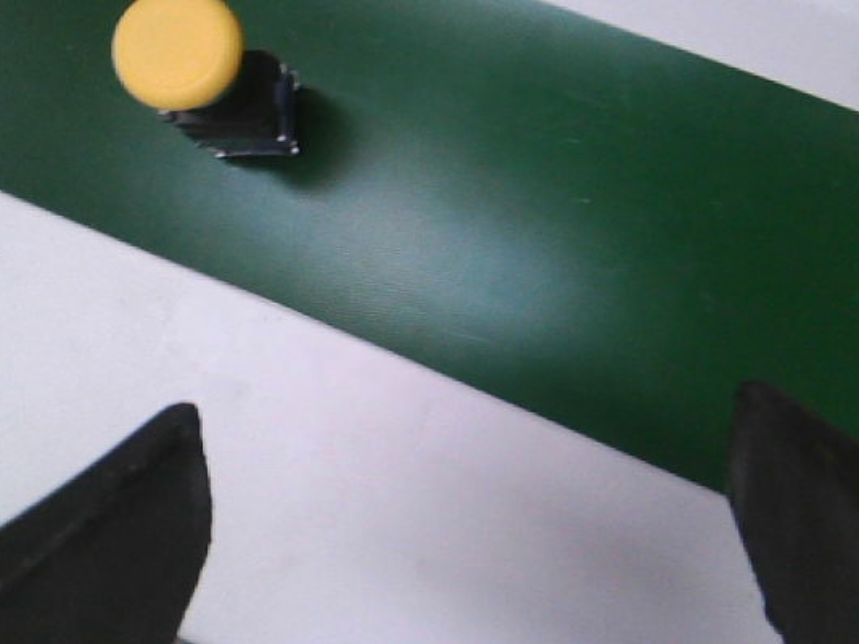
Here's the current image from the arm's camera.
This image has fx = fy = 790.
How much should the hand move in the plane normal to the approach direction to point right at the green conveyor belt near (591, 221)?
4.4 cm right, 2.5 cm down.
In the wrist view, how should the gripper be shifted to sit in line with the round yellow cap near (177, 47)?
8.2 cm left, 4.3 cm up.
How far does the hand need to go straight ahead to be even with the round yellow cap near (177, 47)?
12.7 cm.
